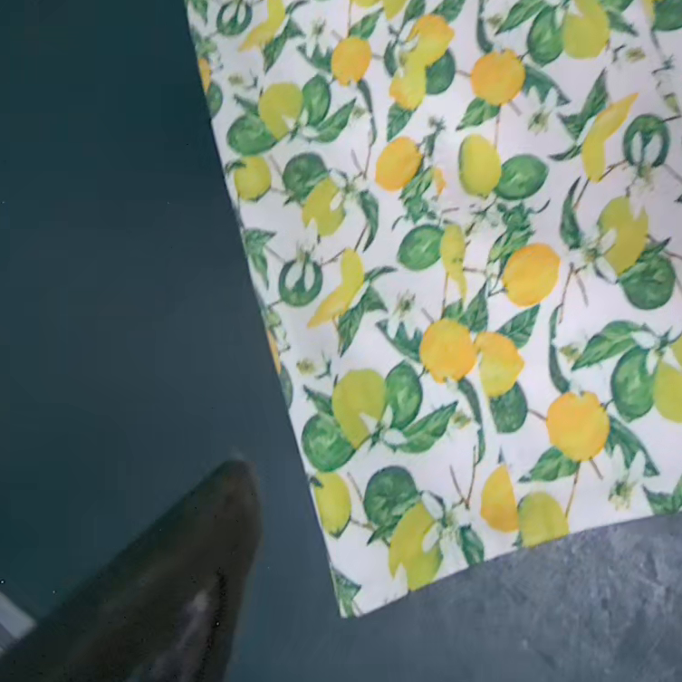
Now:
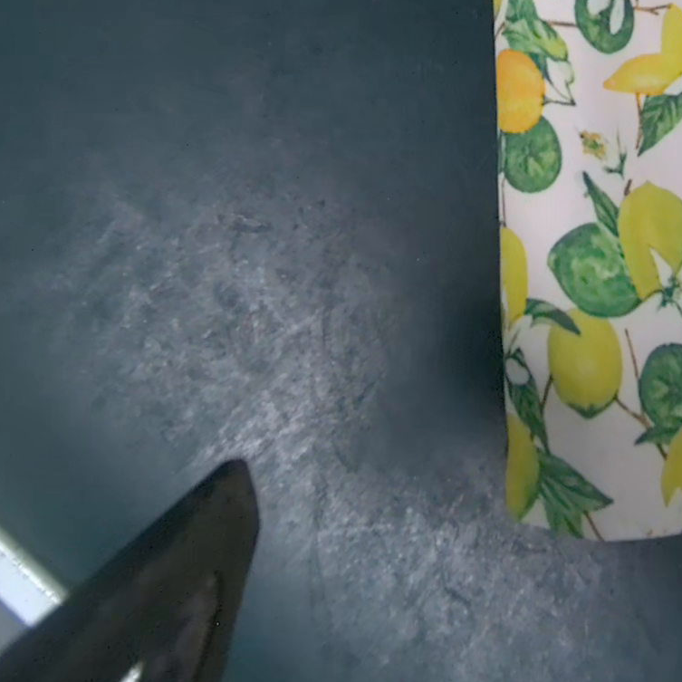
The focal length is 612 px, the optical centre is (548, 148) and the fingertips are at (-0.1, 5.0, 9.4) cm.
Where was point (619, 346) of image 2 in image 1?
[346, 484]
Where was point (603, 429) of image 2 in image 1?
[347, 541]
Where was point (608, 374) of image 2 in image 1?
[342, 505]
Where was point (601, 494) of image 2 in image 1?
[355, 584]
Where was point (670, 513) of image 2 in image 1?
[397, 582]
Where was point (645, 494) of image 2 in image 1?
[379, 575]
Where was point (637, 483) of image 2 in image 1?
[373, 569]
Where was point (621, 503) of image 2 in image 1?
[366, 585]
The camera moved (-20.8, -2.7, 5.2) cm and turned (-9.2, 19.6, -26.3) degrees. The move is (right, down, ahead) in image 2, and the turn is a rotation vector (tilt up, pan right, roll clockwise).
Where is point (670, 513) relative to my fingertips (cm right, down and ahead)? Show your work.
In image 1: (397, 582)
Lens distortion: small
Without the rotation = (397, 582) rotated by (9.2, -19.6, 26.3) degrees = (-12, 353)
Disparity in x = -12 - 670 = -682 px
Pixels from centre = -12 - 548 = -560 px
Depth = (focal length × move right - pixels from centre × move ahead) / disparity = (612 × (-20.8) - (-560) × 5.2) / (-682) = (-12729.6 - (-2912)) / (-682) = -9817.6 / (-682) = 14.4 cm
Right of the camera ≈ 2.9 cm
Down from the camera ≈ 8.1 cm
From the fingertips = (right, down, depth) - fingertips = (2.9, 8.1, 14.4) - (-0.1, 5.0, 9.4) = (3.0, 3.1, 5.0) cm
Between the fingers? no
